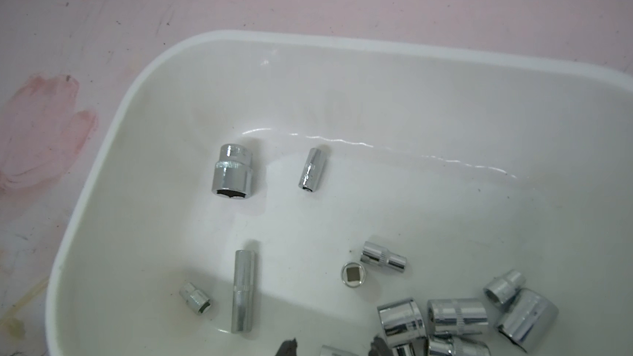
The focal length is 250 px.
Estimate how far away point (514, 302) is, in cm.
13.3
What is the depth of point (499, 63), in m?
0.100
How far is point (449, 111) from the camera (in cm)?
12.8
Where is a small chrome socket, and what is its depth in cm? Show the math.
Pixel: (376, 255)
Edges: (362, 251), (406, 262)
Span in the image = sqrt((406 - 362)^2 + (262 - 251)^2) = 45 px
Real span ≈ 2.7 cm
Distance from the camera = focal length * real span / span in the image = 250 * 2.7 / 45 = 15.0 cm
